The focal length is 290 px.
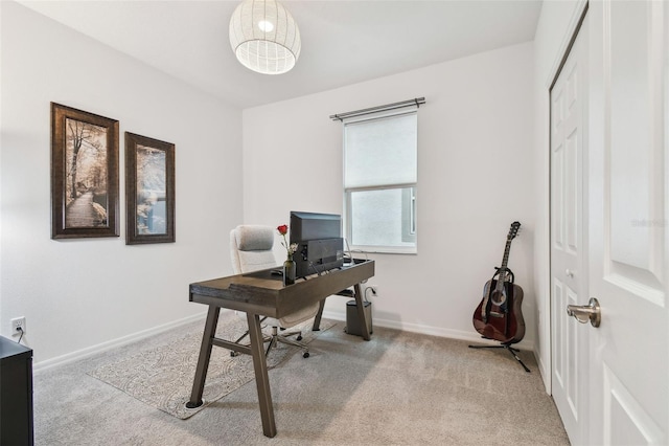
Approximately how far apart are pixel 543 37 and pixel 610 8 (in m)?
1.87

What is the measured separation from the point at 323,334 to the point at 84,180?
103 inches

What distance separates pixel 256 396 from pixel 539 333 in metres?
2.16

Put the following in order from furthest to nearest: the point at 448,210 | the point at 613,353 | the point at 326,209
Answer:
the point at 326,209, the point at 448,210, the point at 613,353

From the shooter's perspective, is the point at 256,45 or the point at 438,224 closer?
the point at 256,45

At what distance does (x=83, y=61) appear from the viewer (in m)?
2.54

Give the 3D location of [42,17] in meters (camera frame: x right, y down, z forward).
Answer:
(-2.32, -1.63, 2.29)

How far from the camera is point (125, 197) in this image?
284cm

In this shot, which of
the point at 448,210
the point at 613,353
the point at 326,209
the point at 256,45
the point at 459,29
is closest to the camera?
the point at 613,353

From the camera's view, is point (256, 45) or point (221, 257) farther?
point (221, 257)

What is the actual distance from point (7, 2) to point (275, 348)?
11.1 ft

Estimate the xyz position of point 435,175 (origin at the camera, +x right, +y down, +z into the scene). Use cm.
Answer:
(104, -49, 299)

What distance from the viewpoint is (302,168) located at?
3.73 m

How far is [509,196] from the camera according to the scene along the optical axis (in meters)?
2.67

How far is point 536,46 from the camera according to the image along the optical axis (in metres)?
2.41

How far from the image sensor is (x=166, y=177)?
126 inches

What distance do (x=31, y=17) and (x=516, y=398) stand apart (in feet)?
14.7

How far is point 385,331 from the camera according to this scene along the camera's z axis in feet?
10.1

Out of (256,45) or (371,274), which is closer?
(256,45)

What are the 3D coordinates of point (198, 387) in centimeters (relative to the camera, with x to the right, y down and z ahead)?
(-85, 102, 180)

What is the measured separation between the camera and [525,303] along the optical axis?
2625mm

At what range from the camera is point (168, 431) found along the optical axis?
160 centimetres

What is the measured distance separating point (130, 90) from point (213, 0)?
140 centimetres
